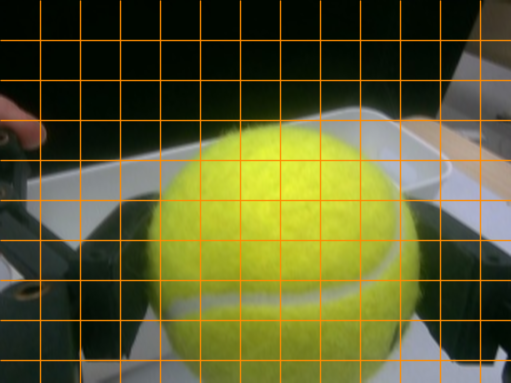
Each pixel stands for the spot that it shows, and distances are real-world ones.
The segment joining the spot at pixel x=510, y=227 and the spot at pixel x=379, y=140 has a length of 155 mm.
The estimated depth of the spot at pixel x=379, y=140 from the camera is 275 mm.
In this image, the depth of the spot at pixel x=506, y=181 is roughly 402 mm.
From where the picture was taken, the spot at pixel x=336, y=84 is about 1328 mm away.
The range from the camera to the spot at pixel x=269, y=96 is 1227 mm.
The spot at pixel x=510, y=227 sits 317 mm from the camera.
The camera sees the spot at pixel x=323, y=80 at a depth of 1289 mm.
